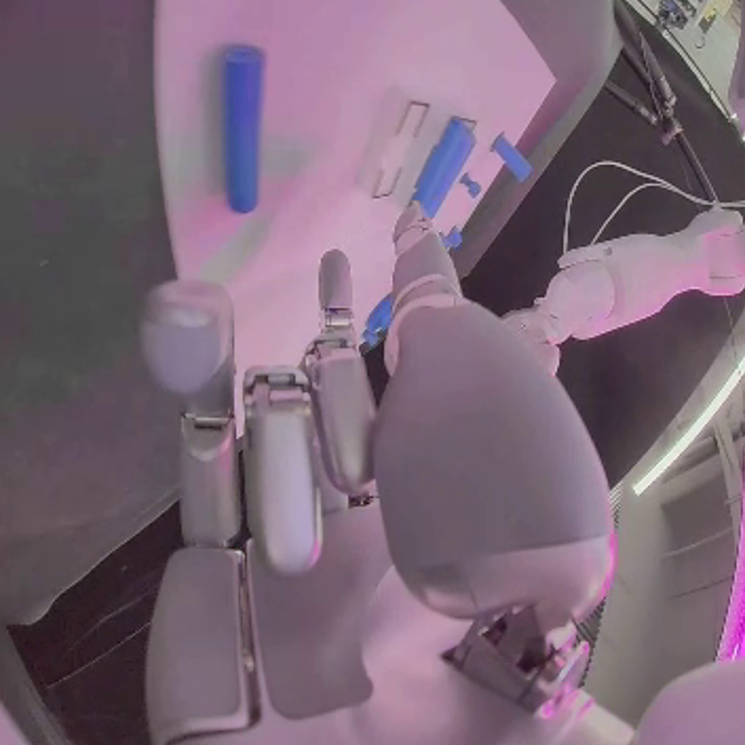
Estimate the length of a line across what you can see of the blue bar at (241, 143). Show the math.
True size ≈ 4.7 cm
Opposite edges: (241, 47), (241, 212)
Size in pixels = 212 − 47 = 165 px
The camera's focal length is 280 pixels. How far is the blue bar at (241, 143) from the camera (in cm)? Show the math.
Depth = focal length × true size ÷ size in pixels = 280 × 4.7 ÷ 165 = 8.0 cm
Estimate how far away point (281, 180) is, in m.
0.12
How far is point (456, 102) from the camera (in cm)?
17.1
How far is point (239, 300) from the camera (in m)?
0.15
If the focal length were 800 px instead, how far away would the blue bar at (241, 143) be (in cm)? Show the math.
Depth = focal length × true size ÷ size in pixels = 800 × 4.7 ÷ 165 = 22.8 cm
